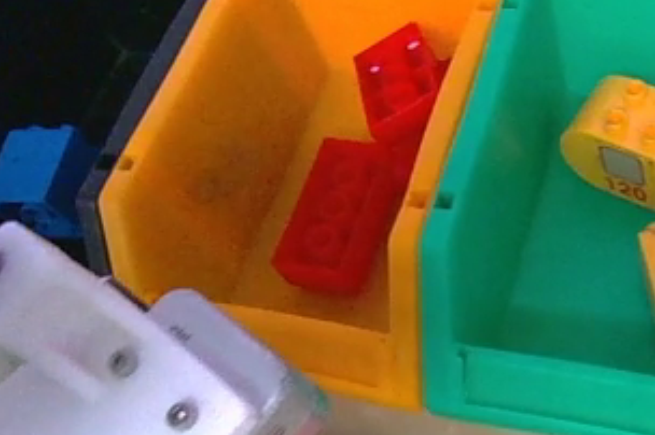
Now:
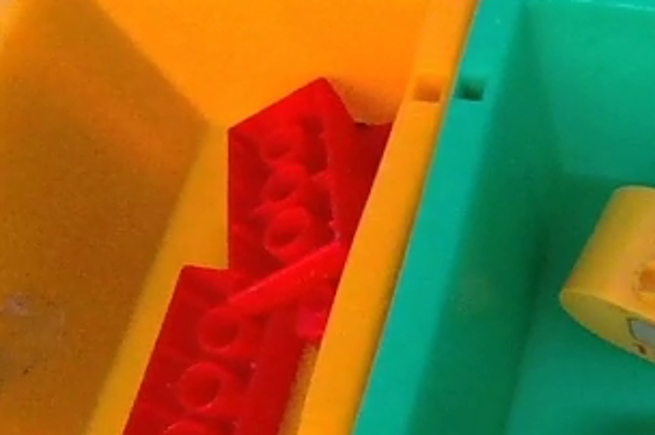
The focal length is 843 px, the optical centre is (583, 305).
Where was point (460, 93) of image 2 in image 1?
[504, 5]
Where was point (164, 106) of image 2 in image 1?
[308, 51]
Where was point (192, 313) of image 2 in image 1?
[329, 164]
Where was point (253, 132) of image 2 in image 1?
[371, 55]
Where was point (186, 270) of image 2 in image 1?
[326, 140]
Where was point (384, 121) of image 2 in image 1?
[451, 55]
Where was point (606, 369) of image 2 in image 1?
[592, 204]
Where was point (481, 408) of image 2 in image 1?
[512, 202]
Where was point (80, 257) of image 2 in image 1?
[258, 133]
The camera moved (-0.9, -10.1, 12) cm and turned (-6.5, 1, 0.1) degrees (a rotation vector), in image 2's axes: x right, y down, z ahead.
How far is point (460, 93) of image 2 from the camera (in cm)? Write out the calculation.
Same point in image 1: (504, 5)
Lens distortion: small
Without the rotation = (504, 5) rotated by (6.5, -1, -0.1) degrees = (484, -108)
Parallax in y = -108 - 93 = -201 px
Pixels from centre = -108 - 305 = -413 px
Depth = (focal length * move down - pixels from centre * move ahead) / parallax = (843 * (-10.1) - (-413) * 12) / (-201) = (-8514.3 - (-4956)) / (-201) = -3558.3 / (-201) = 17.7 cm
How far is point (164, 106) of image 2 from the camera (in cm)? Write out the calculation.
Same point in image 1: (308, 51)
Lens distortion: small
Without the rotation = (308, 51) rotated by (6.5, -1, -0.1) degrees = (279, -59)
Parallax in y = -59 - 106 = -165 px
Pixels from centre = -59 - 305 = -364 px
Depth = (focal length * move down - pixels from centre * move ahead) / parallax = (843 * (-10.1) - (-364) * 12) / (-165) = (-8514.3 - (-4368)) / (-165) = -4146.3 / (-165) = 25.1 cm
